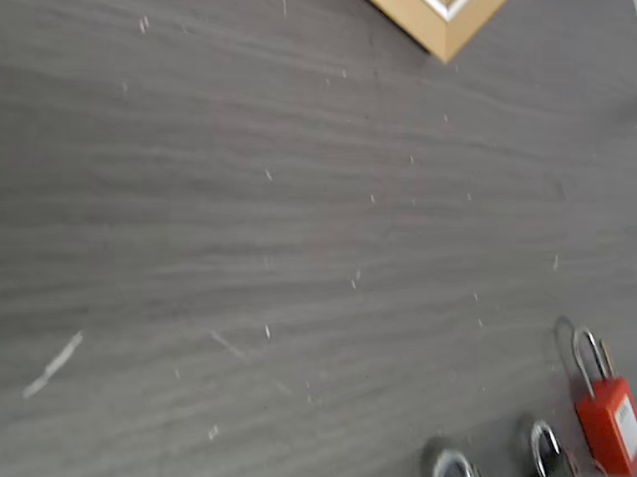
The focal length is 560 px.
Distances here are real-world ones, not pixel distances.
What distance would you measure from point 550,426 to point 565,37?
0.322 meters

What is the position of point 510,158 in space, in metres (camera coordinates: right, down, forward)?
(0.129, -0.052, 0.396)

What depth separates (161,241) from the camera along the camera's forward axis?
0.201 metres

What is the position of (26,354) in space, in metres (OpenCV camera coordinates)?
(-0.088, 0.033, 0.162)

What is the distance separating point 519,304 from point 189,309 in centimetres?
23.6

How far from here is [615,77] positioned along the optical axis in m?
0.578

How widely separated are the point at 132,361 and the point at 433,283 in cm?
17.5

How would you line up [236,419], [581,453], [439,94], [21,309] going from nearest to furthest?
1. [21,309]
2. [236,419]
3. [439,94]
4. [581,453]

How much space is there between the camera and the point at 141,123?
204 mm

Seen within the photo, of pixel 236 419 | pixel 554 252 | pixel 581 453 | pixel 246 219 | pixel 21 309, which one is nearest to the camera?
pixel 21 309

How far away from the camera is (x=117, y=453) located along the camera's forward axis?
0.176 m

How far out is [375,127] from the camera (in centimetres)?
30.0

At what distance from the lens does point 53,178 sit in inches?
6.98

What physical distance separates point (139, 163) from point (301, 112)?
0.301ft

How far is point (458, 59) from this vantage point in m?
0.375

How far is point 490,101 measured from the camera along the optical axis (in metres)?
0.392

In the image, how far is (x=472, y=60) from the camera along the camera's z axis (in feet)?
1.273

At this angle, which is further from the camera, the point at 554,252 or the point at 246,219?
the point at 554,252

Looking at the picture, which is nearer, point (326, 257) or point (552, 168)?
point (326, 257)

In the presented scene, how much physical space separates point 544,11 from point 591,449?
1.077ft

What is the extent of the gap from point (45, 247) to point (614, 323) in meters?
0.422

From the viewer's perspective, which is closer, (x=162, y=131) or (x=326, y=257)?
(x=162, y=131)

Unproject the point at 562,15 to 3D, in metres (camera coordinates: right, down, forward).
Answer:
(0.214, -0.187, 0.516)
